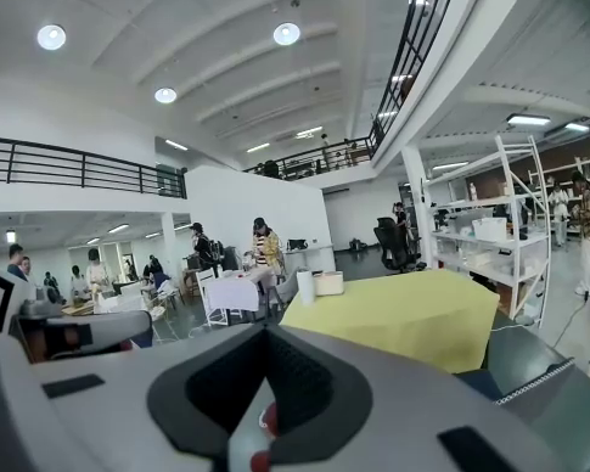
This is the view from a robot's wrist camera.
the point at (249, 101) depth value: 5.8 m
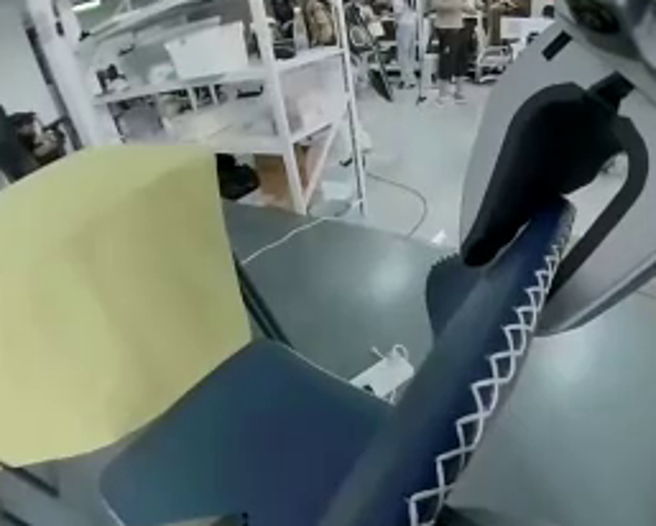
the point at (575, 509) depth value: 0.7 m
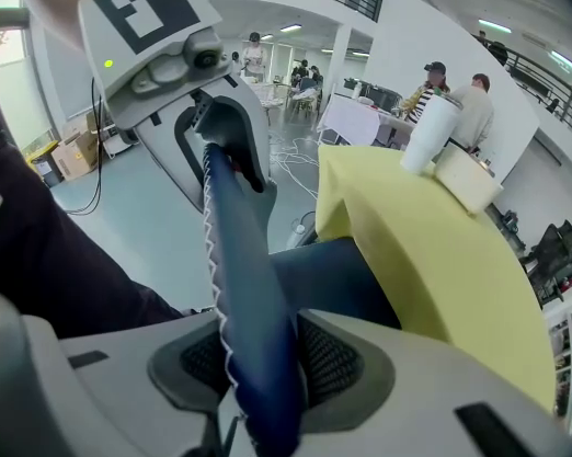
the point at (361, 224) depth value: 0.3 m
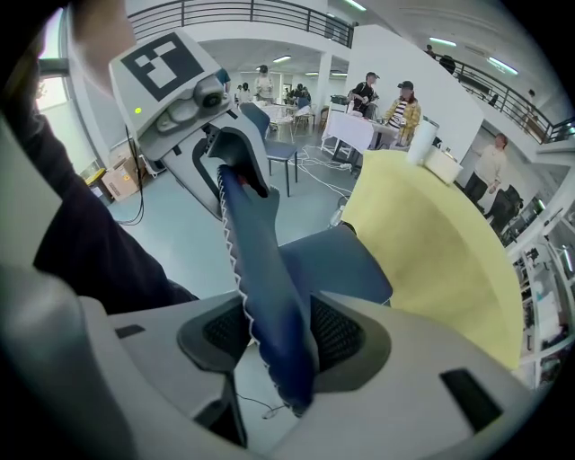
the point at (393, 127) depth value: 1.4 m
